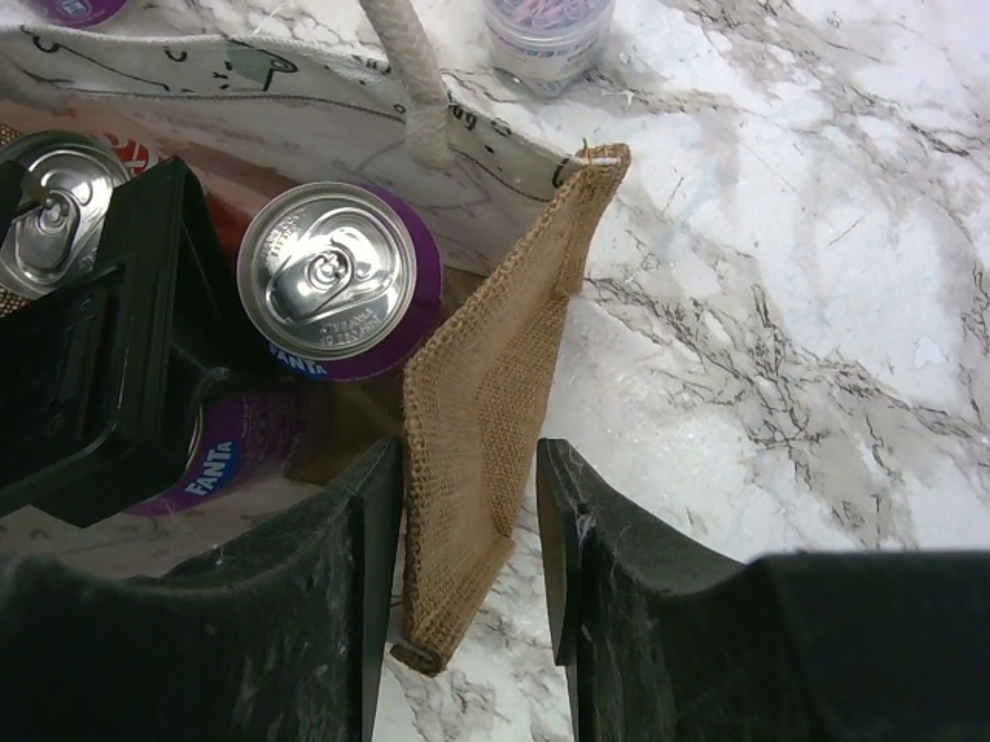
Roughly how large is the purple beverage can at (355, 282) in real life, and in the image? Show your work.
Actual size ≈ 6.3 cm
Endpoints: (238, 282), (441, 282)
Size in pixels = 441 - 238 = 203 px
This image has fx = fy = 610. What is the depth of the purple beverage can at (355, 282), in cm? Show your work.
Distance = focal length × actual size / size in pixels = 610 × 6.3 / 203 = 18.9 cm
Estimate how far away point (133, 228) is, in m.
0.140
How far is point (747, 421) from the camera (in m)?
0.287
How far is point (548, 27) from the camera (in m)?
0.248
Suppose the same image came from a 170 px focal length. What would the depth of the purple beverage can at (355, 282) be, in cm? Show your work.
Distance = focal length × actual size / size in pixels = 170 × 6.3 / 203 = 5.3 cm
